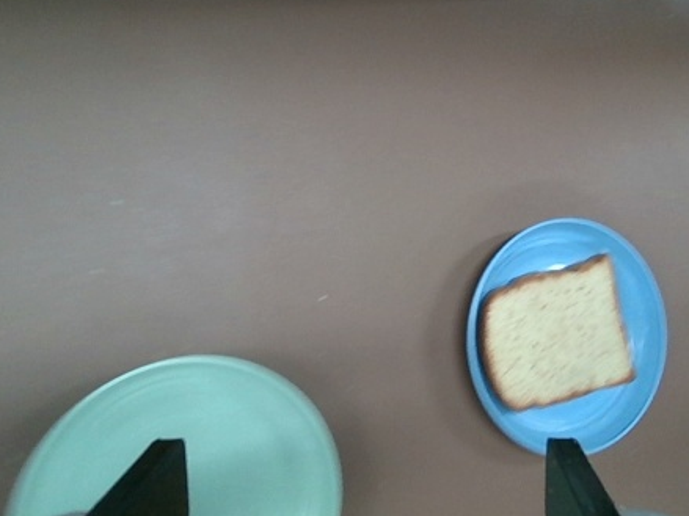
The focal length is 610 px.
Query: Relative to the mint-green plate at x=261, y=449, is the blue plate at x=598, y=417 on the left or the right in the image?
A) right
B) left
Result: A)
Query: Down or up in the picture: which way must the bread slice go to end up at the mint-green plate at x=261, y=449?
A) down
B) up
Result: A)
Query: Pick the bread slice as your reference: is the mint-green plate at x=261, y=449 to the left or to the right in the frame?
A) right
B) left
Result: B)
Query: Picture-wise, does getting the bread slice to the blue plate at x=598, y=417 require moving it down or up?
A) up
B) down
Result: B)
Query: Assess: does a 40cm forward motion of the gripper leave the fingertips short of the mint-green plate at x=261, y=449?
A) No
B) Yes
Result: A)
